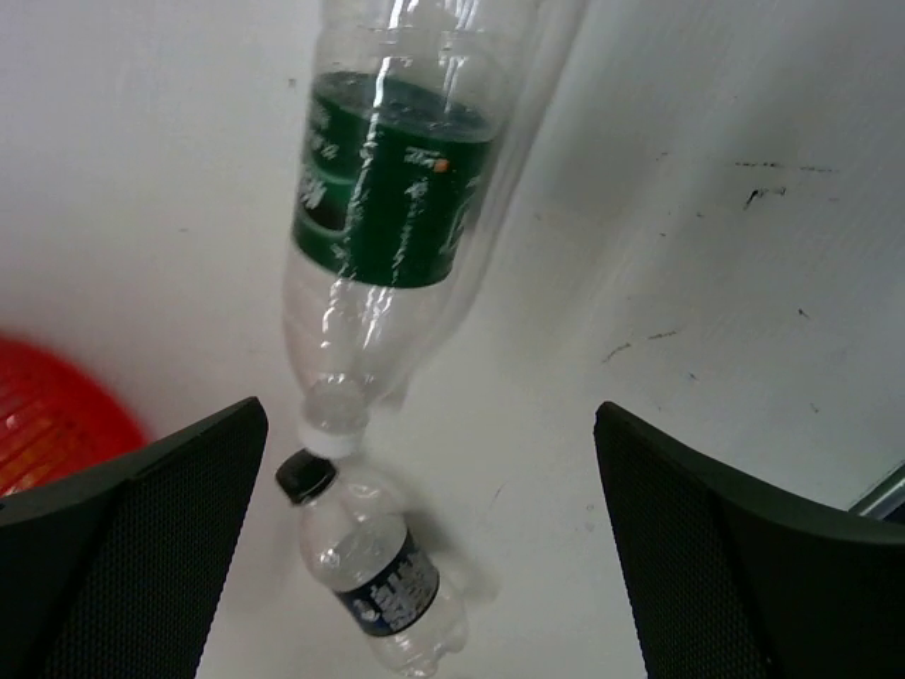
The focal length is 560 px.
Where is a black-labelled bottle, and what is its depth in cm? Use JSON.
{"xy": [362, 552], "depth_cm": 30.1}
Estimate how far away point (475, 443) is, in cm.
30.0
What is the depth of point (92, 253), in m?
0.289
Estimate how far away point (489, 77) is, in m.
0.203
